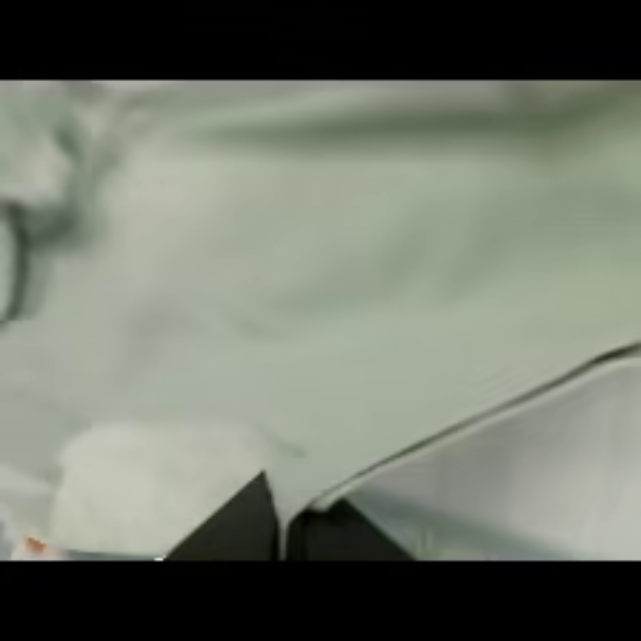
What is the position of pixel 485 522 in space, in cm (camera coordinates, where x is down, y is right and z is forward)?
(8.5, 10.6, 33.6)

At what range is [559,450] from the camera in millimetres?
309

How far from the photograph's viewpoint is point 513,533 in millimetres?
327

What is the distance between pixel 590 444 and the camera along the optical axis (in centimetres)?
29.9

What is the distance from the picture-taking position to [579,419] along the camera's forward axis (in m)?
0.30

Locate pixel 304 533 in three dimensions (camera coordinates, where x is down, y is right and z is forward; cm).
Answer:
(4.4, 0.6, 16.1)

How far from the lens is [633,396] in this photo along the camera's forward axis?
0.28 m

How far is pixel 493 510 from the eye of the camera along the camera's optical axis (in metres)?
0.33

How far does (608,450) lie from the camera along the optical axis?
0.29m

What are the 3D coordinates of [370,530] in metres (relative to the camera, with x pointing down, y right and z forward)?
(0.039, 0.021, 0.146)

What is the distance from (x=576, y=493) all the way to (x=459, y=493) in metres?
0.06

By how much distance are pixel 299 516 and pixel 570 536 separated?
0.647 ft

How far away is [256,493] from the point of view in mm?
169

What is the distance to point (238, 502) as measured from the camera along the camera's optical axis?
163mm
